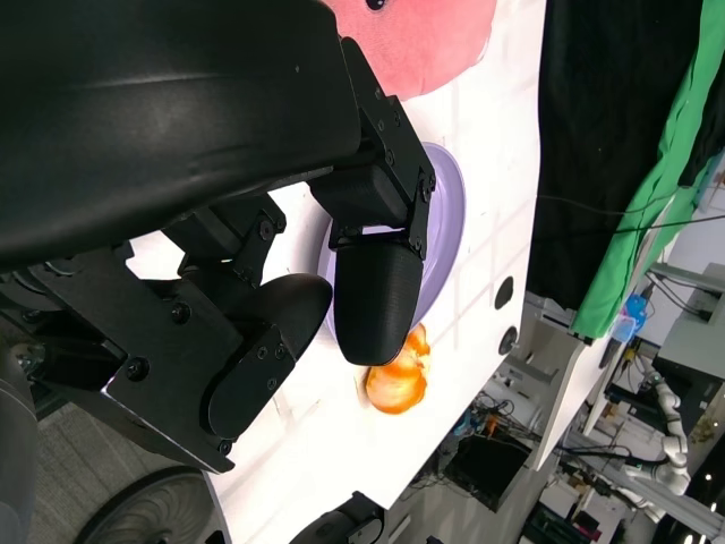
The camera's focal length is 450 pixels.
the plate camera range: 19.0 inches
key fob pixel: no key fob visible
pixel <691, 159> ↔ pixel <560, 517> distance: 176.1 inches
